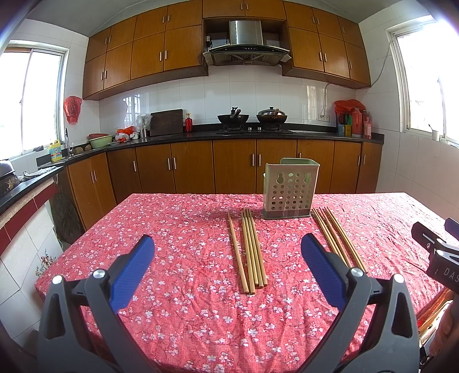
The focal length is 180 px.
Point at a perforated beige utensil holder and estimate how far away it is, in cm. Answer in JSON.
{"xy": [289, 188], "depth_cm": 40.7}
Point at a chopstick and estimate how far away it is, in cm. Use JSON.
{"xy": [231, 228], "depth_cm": 39.9}
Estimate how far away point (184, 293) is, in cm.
23.0
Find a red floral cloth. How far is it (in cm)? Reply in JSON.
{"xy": [190, 316], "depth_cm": 19.2}
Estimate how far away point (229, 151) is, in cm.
152.6
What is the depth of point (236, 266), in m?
0.292
